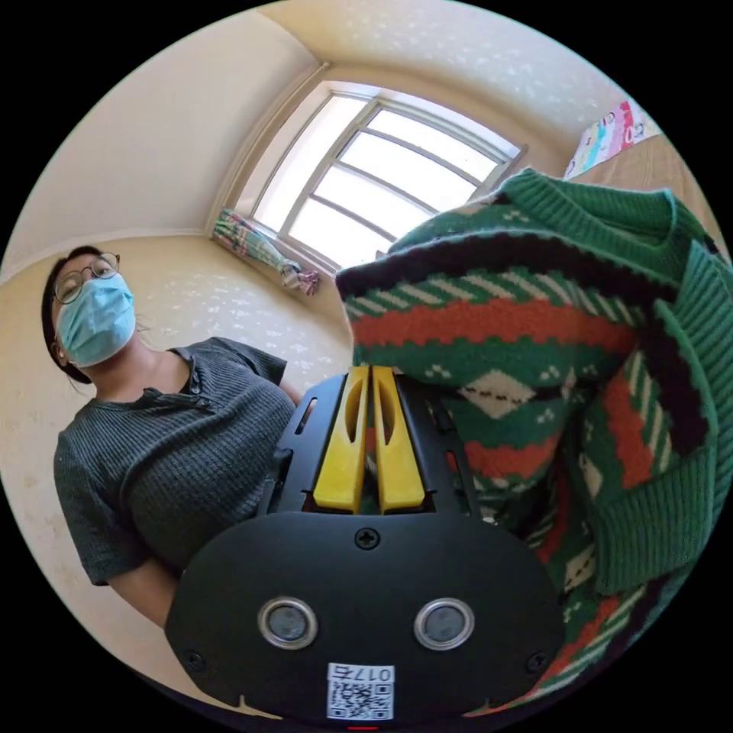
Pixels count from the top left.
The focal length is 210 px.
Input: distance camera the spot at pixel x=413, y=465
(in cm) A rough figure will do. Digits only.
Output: 7
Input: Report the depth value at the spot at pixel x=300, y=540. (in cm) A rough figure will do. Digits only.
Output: 4
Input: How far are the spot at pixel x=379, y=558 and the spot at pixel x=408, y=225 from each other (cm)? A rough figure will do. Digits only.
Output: 188
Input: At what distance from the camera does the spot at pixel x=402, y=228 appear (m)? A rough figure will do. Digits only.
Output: 1.47
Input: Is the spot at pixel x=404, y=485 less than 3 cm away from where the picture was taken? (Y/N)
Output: N
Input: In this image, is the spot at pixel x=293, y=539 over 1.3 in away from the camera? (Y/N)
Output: Y
